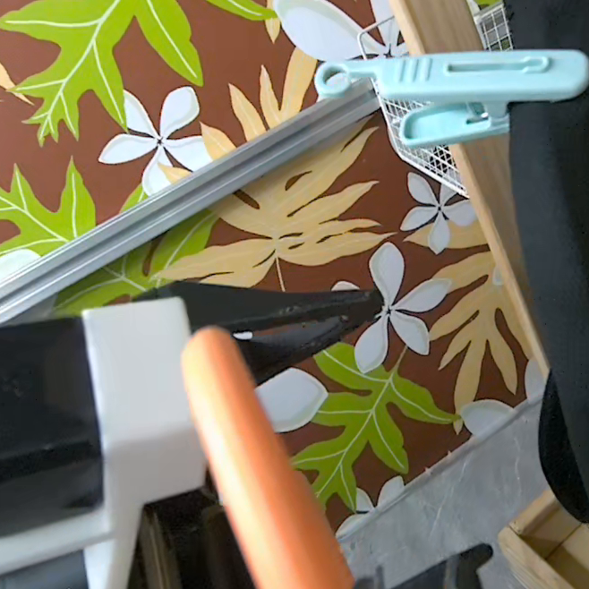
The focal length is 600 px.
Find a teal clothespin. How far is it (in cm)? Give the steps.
Location: (468, 85)
Endpoints: (451, 53), (457, 142)
Apparent span = √((457 - 451)² + (142 - 53)²) = 89 px
Actual span ≈ 2.6 cm
Depth = focal length × actual span / apparent span = 600 × 2.6 / 89 = 17.5 cm
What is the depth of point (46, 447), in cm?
10.2
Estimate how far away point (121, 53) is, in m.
0.55
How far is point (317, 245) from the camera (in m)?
0.66
